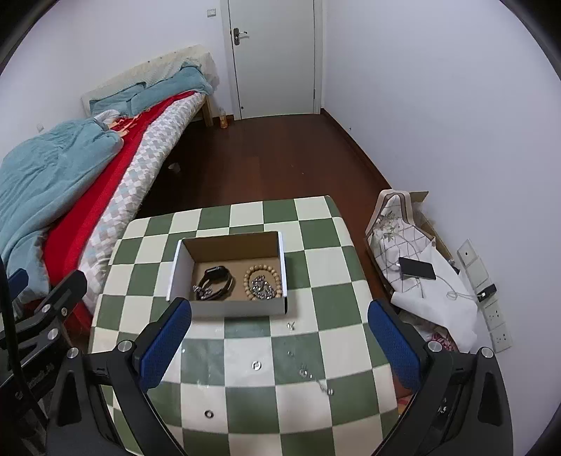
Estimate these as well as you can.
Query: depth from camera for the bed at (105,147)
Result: roughly 63.0 cm
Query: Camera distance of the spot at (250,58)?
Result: roughly 153.6 cm
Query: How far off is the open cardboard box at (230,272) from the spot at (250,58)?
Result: roughly 213.8 cm
